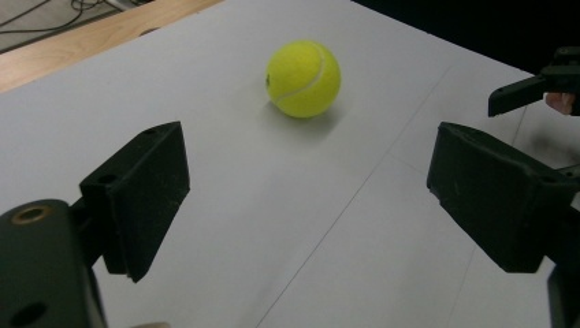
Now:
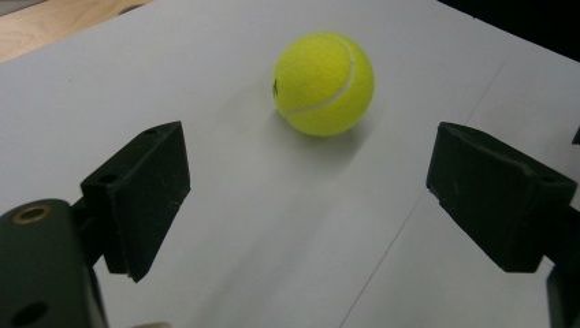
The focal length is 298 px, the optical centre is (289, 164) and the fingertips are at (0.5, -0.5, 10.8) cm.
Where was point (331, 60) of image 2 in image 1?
[307, 58]
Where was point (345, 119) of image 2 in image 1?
[320, 102]
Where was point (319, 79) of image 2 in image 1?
[299, 71]
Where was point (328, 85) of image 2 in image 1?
[306, 75]
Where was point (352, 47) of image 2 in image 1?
[322, 49]
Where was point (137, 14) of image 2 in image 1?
[155, 34]
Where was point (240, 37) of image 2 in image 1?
[238, 50]
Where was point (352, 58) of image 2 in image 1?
[322, 56]
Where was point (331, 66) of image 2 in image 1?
[307, 62]
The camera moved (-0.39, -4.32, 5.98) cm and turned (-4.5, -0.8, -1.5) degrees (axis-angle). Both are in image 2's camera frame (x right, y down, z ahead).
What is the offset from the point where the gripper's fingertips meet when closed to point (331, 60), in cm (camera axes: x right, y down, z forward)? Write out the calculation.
Match in image 1: (307, 58)
Lens distortion: small
Corrected for the turn = (307, 58) rotated by (4.5, 0.8, 1.5) degrees = (315, 31)
Shift in y = 31 - 60 = -29 px
Pixels from centre = 31 - 164 = -133 px
Depth = (focal length * move down - pixels from centre * move ahead) / shift = (298 * (-4.32) - (-133) * 5.98) / (-29) = (-1287.36 - (-795.34)) / (-29) = -492.02 / (-29) = 17.0 cm
Right of the camera = (x - centre x) * depth / focal length = (331 - 289) * 17.0 / 298 = 2.4 cm
Down from the camera = (y - centre y) * depth / focal length = (60 - 164) * 17.0 / 298 = -5.9 cm
From the fingertips = (right, down, depth) - fingertips = (2.4, -5.9, 17.0) - (0.5, -0.5, 10.8) = (1.9, -5.4, 6.2) cm
Between the fingers? no
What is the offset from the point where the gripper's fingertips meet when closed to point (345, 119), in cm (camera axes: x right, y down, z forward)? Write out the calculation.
Match in image 1: (320, 102)
Lens distortion: small
Corrected for the turn = (320, 102) rotated by (4.5, 0.8, 1.5) degrees = (327, 78)
Shift in y = 78 - 119 = -41 px
Pixels from centre = 78 - 164 = -86 px
Depth = (focal length * move down - pixels from centre * move ahead) / shift = (298 * (-4.32) - (-86) * 5.98) / (-41) = (-1287.36 - (-514.28)) / (-41) = -773.08 / (-41) = 18.9 cm
Right of the camera = (x - centre x) * depth / focal length = (345 - 289) * 18.9 / 298 = 3.6 cm
Down from the camera = (y - centre y) * depth / focal length = (119 - 164) * 18.9 / 298 = -2.9 cm
From the fingertips = (right, down, depth) - fingertips = (3.6, -2.9, 18.9) - (0.5, -0.5, 10.8) = (3.1, -2.4, 8.1) cm
Between the fingers? no
